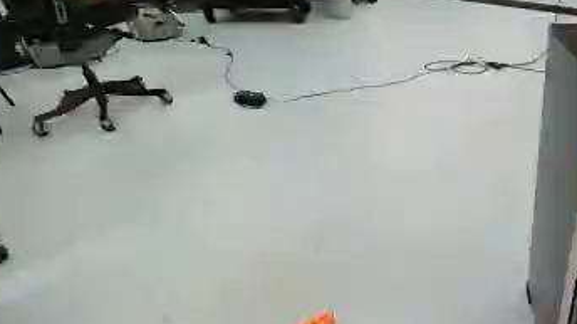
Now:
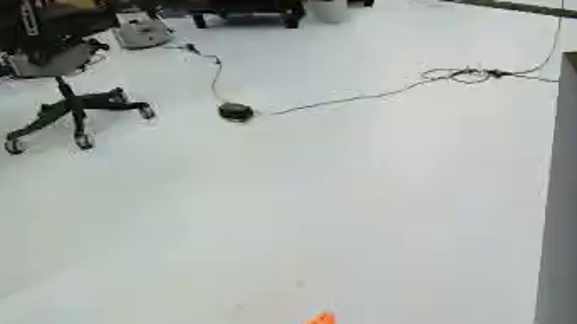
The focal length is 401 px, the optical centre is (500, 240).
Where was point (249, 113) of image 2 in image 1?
[262, 100]
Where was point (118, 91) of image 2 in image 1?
[137, 79]
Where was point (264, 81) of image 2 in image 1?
[274, 71]
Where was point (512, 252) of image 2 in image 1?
[509, 221]
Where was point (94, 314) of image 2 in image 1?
[131, 271]
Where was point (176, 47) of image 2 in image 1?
[189, 40]
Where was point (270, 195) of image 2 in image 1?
[286, 172]
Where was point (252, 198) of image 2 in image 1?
[269, 175]
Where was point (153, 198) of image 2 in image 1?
[177, 175]
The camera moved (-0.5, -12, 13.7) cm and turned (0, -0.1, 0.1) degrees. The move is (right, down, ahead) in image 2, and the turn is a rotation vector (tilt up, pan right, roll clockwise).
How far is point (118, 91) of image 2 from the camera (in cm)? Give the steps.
In image 1: (137, 79)
Lens distortion: too large to triangulate
Depth ≈ 231.9 cm
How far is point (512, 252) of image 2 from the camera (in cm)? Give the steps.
In image 1: (509, 221)
Lens distortion: small
Without the rotation = (509, 221) rotated by (0, 0.1, -0.1) degrees = (510, 221)
Shift in y = 221 − 252 = -31 px
Pixels from centre = 221 − 240 = -19 px
Depth = (focal length × move down − pixels from centre × move ahead) ÷ shift = (401 × (-12) − (-19) × 13.7) ÷ (-31) = (-4812 − (-260.3)) ÷ (-31) = -4551.7 ÷ (-31) = 146.8 cm
